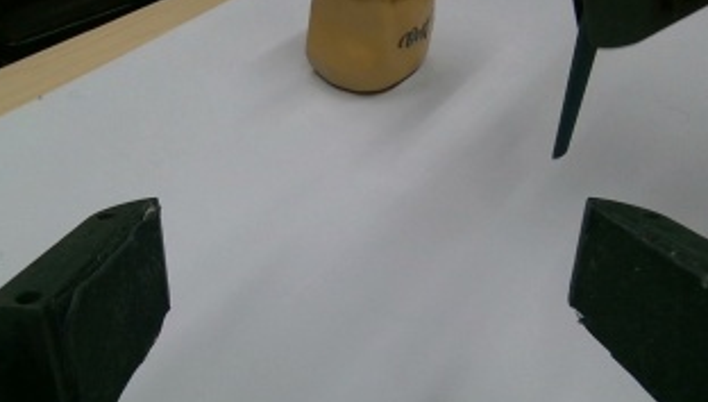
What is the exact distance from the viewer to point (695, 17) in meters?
0.401

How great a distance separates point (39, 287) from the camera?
2.60 inches

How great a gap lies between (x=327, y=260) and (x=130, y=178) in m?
0.120

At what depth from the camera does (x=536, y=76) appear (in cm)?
33.6

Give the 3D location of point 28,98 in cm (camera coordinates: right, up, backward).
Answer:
(-23.4, 7.3, -34.6)

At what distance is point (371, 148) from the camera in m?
0.279

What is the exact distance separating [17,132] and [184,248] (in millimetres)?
149

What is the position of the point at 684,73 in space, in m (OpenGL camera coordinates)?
(0.222, 0.085, -0.341)

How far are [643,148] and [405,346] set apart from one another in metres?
0.190

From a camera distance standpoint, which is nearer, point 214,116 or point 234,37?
point 214,116

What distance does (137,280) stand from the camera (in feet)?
0.280

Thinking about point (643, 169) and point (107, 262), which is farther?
point (643, 169)

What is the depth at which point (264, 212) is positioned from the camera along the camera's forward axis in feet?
0.799

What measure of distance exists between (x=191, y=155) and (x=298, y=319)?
0.407 feet

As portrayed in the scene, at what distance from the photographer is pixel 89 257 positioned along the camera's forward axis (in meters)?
0.074

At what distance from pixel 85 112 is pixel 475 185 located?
238mm

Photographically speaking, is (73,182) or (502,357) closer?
(502,357)

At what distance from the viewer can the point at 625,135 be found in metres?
0.292

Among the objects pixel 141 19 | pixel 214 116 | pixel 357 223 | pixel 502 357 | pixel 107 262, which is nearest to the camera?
pixel 107 262

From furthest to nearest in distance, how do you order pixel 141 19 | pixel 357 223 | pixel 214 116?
pixel 141 19 → pixel 214 116 → pixel 357 223

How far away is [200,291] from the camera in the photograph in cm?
20.9

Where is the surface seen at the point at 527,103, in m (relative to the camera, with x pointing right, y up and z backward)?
(0.108, 0.061, -0.313)

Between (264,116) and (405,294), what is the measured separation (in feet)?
0.485
